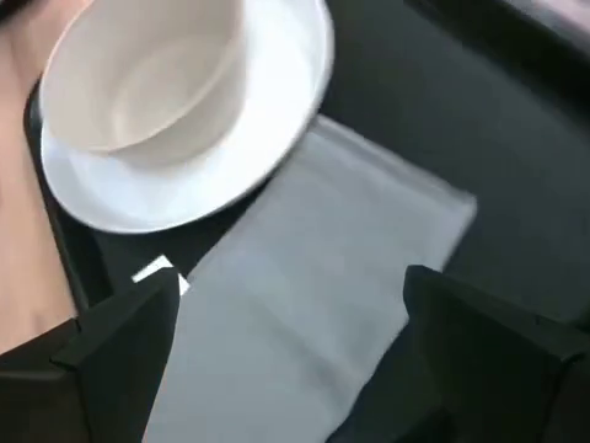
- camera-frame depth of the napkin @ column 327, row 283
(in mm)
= 254
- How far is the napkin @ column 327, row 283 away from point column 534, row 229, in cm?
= 11.9
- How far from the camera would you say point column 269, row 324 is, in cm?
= 25.5
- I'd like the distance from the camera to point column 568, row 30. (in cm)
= 26.1
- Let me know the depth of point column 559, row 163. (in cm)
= 24.1
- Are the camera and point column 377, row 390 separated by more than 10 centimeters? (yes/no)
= yes
